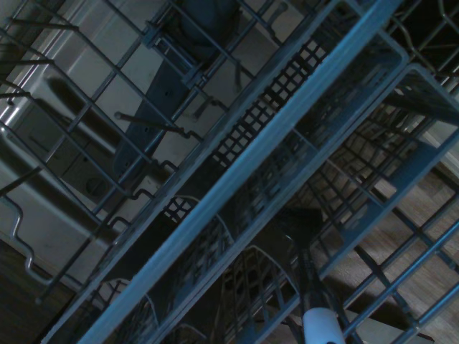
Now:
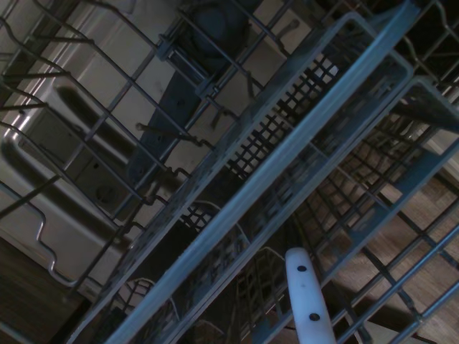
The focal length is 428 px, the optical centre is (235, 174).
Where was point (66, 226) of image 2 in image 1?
[56, 219]
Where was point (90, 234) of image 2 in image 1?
[81, 228]
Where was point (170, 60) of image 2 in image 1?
[156, 48]
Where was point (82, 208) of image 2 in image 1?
[73, 201]
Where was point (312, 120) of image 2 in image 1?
[293, 106]
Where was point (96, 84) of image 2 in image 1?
[87, 75]
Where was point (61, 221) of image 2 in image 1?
[51, 214]
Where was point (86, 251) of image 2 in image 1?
[77, 245]
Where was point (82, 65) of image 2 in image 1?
[73, 55]
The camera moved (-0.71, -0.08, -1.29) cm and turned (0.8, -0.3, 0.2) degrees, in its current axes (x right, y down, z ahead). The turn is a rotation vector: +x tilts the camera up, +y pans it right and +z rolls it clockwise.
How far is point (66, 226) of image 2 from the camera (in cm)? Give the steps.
Same point in image 1: (56, 219)
Lens distortion: small
With the camera's turn undone = (56, 219) rotated by (-0.8, 0.3, -0.2) degrees = (59, 226)
Parallax in x = 59 - 66 = -7 px, too small to triangulate
Depth ≈ 77.7 cm
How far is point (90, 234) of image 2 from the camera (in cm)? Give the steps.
Same point in image 1: (81, 228)
Lens distortion: small
With the camera's turn undone = (81, 228) rotated by (-0.8, 0.3, -0.2) degrees = (83, 235)
Parallax in x = 83 - 90 = -7 px, too small to triangulate
Depth ≈ 78.2 cm
